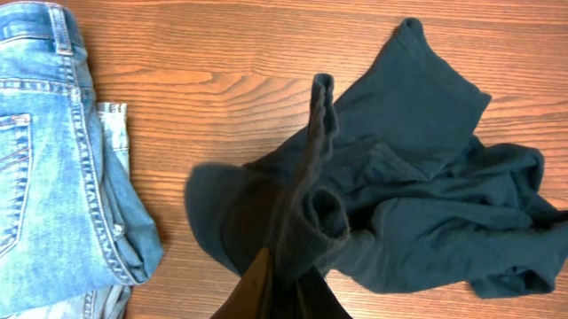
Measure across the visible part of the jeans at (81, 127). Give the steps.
Real size ~ 25.8 cm
Endpoints: (81, 38), (81, 295)
Size in pixels = 295 - 38 = 257 px
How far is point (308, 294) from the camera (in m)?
0.06
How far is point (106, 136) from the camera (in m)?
0.30
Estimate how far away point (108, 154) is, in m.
0.30
